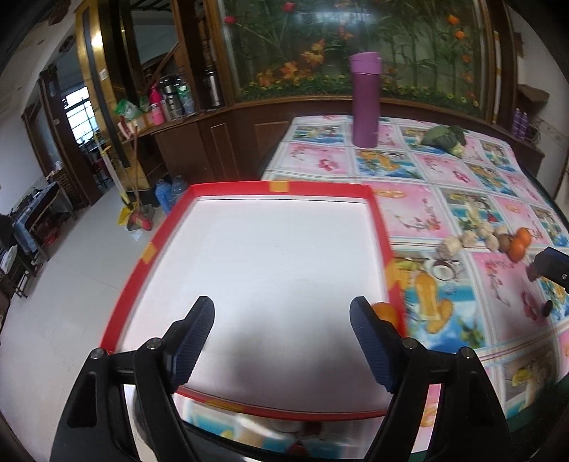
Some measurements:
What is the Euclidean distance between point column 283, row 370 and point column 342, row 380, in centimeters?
Around 4.7cm.
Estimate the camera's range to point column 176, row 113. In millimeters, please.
Depth: 1324mm.
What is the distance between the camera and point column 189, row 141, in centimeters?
Roughly 128.8cm.
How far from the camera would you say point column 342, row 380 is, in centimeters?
14.1cm.
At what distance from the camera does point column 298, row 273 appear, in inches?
I'd say 8.5in.
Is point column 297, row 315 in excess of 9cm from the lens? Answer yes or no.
Yes.
